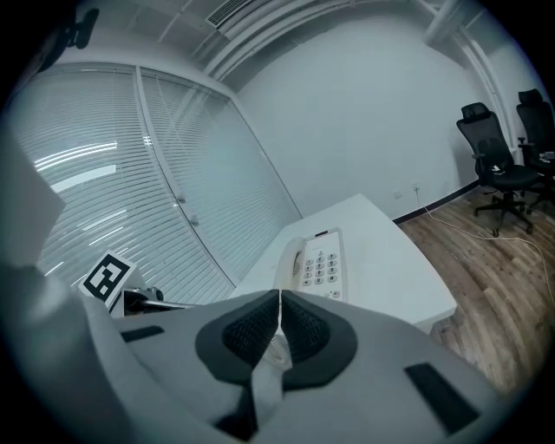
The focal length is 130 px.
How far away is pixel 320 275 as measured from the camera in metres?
0.246

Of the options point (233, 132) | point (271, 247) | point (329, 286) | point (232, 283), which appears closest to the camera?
point (329, 286)

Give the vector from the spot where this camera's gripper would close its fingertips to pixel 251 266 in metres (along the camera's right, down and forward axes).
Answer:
(-0.134, 0.181, 0.544)

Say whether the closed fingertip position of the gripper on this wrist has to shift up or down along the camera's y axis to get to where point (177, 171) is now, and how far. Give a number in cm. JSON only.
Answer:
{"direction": "up", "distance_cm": 28.2}

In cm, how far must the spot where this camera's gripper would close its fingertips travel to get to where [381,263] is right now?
26.5

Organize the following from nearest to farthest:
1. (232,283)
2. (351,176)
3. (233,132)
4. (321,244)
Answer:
(321,244)
(232,283)
(233,132)
(351,176)

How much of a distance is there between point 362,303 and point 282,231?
785 mm

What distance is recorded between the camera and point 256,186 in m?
0.993

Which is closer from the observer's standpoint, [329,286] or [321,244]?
[329,286]

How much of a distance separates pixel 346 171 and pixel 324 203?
41.4 cm

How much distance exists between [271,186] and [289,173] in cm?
32.1

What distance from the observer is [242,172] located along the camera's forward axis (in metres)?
0.910

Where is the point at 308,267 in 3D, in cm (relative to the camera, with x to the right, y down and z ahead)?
(6.5, 10.1, 27.4)

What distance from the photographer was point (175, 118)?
1.768 feet

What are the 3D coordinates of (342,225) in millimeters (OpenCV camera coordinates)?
(265, 18, 505)

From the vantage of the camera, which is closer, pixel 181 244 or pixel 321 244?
pixel 321 244

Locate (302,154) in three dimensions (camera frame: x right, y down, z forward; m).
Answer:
(0.252, -0.706, 1.285)

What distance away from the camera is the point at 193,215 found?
0.481m

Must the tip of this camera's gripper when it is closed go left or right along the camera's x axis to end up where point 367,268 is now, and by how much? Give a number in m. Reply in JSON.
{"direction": "right", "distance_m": 0.202}

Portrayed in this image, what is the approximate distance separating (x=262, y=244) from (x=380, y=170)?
1.405 m

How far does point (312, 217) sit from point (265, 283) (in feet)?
1.850

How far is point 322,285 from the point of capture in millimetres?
243

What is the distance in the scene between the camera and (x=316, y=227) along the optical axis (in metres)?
0.653

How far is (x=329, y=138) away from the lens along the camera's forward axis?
1.172 metres

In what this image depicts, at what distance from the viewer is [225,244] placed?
58.6cm

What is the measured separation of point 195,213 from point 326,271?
53.9 cm
